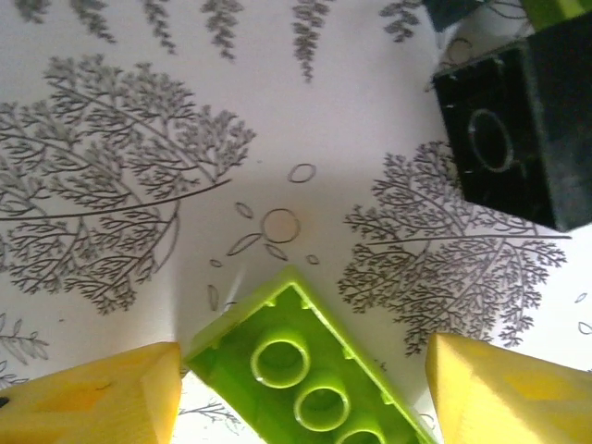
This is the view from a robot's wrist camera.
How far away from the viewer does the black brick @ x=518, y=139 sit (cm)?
6.1 cm
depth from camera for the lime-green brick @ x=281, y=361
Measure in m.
0.085 m
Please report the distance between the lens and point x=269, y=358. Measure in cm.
8.5 cm
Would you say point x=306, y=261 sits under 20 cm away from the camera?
yes
